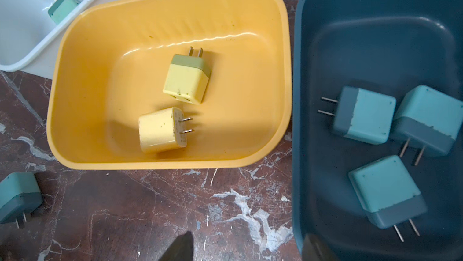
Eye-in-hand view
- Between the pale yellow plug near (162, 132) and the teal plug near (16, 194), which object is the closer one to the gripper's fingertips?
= pale yellow plug
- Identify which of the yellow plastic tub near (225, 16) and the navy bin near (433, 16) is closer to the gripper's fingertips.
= yellow plastic tub
